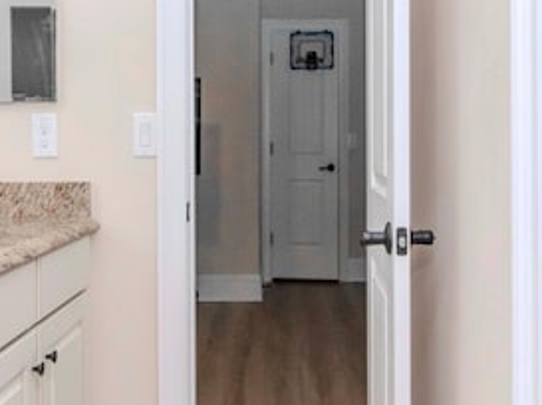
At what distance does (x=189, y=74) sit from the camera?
186 centimetres

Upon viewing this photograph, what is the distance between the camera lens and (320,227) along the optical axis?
17.8 feet

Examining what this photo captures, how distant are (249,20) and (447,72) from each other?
346cm

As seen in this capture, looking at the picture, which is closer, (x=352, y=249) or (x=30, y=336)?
(x=30, y=336)

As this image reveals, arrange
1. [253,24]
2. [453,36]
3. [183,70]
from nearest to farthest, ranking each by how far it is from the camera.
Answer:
[453,36] → [183,70] → [253,24]

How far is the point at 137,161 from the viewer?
190 centimetres

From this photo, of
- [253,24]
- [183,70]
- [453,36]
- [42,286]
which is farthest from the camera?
[253,24]

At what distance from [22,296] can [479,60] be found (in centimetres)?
109

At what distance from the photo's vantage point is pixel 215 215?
4.76 metres

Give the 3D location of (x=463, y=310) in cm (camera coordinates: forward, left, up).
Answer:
(127, -40, -22)

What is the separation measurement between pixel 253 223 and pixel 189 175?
2.86 metres

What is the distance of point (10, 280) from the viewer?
4.51 ft

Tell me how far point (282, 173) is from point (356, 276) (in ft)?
3.59

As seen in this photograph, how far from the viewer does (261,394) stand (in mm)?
2999

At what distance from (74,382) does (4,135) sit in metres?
0.75

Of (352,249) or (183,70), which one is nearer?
(183,70)

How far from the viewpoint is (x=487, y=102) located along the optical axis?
3.55ft

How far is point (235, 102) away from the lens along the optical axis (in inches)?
185

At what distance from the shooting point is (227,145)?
472 centimetres

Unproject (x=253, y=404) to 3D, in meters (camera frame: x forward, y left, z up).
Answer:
(2.89, 0.07, -0.90)

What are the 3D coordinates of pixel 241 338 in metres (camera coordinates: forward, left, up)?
(3.85, 0.16, -0.81)

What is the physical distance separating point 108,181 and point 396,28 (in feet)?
3.38

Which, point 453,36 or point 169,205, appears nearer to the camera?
point 453,36
